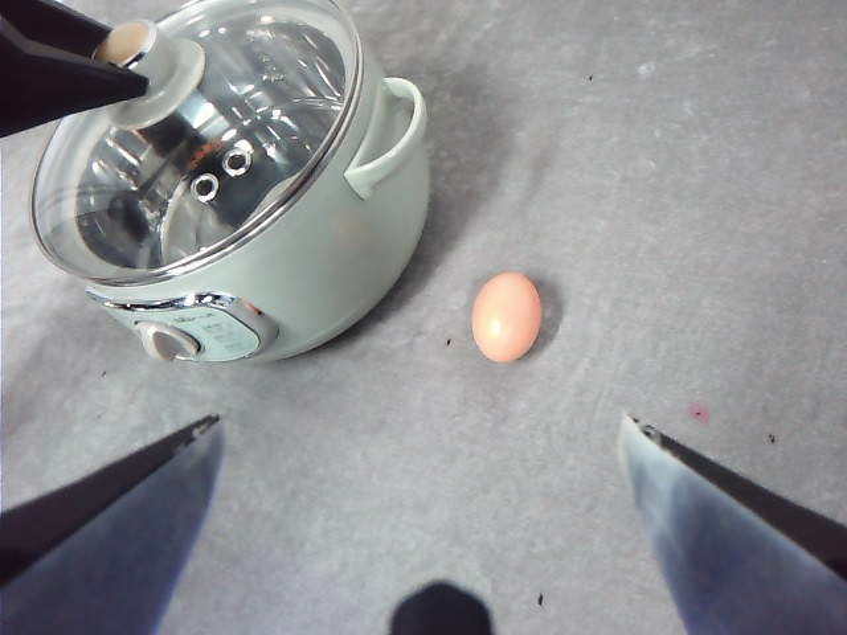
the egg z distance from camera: 0.35 m.
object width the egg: 0.04 m.
